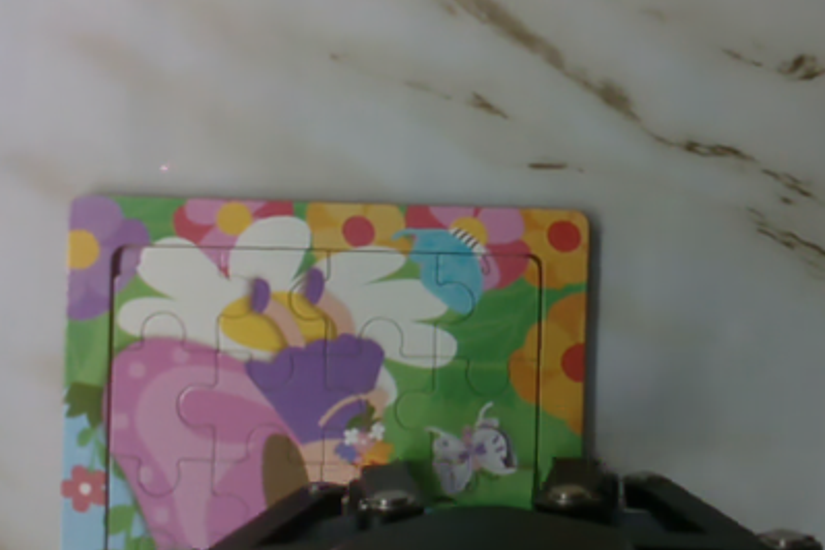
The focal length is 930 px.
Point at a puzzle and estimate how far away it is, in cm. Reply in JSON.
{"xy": [313, 340], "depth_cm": 26.5}
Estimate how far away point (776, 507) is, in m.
0.267
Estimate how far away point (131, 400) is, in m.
0.267
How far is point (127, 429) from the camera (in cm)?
26.8
